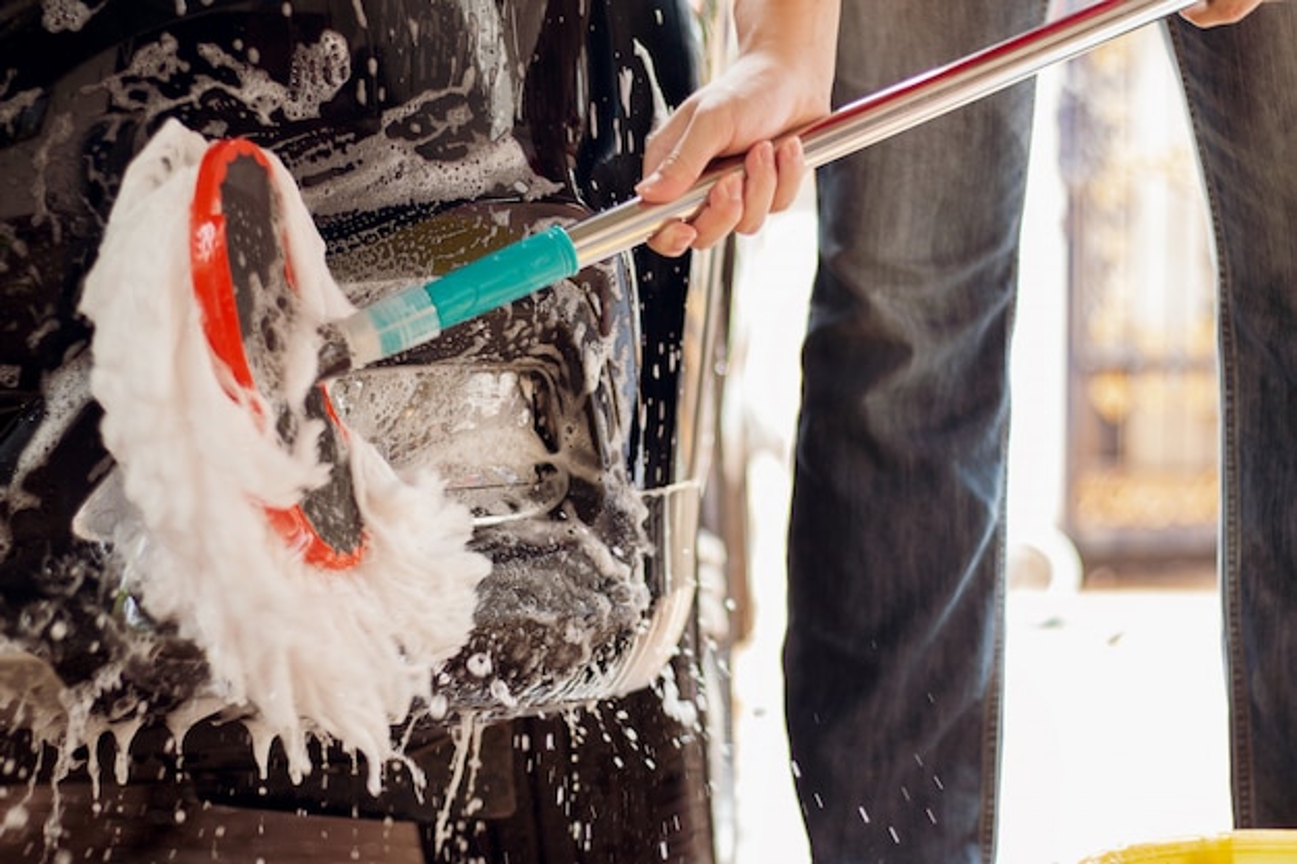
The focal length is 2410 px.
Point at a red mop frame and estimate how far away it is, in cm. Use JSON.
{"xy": [231, 330], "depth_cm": 120.5}
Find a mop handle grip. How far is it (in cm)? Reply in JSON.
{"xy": [458, 297], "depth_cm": 131.2}
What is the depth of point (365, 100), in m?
1.261
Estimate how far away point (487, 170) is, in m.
1.307
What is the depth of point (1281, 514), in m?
1.834
